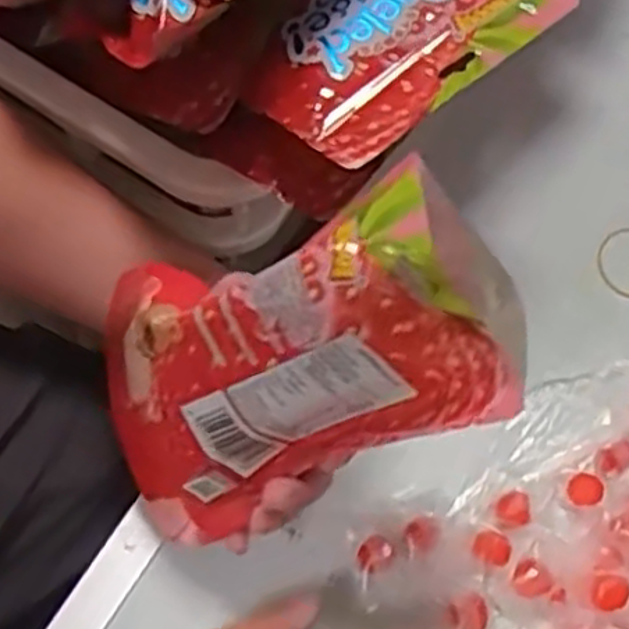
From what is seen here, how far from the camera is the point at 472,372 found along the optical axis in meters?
0.36

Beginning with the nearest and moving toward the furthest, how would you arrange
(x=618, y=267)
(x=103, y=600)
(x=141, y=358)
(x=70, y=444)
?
(x=141, y=358), (x=103, y=600), (x=70, y=444), (x=618, y=267)

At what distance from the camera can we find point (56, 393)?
0.51 metres

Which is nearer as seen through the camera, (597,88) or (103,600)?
(103,600)

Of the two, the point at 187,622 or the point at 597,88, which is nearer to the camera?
the point at 187,622

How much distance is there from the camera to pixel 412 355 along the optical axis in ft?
1.17

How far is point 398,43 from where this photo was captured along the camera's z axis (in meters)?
0.43

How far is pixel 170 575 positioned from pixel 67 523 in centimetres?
7.5

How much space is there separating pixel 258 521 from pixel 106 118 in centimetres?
22.8

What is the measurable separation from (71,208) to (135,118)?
0.06 m

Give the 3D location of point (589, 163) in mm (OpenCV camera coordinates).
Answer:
(188, -103, 610)

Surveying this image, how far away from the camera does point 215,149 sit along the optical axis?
1.533 ft

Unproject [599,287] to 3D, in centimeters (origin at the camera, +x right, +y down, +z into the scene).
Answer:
(18.1, -1.7, 56.5)

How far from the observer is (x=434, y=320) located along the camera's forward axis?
0.34m

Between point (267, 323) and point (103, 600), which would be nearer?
point (267, 323)

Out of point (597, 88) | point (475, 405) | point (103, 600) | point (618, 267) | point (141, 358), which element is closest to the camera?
point (475, 405)

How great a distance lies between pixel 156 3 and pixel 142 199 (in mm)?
125

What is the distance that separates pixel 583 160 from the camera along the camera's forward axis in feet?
2.00

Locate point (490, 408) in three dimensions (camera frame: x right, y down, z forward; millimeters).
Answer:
(71, 38, 358)

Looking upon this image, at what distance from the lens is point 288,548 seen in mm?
482

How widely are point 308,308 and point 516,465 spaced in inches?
8.32

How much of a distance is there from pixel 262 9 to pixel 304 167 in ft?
0.29

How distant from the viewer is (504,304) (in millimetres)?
391
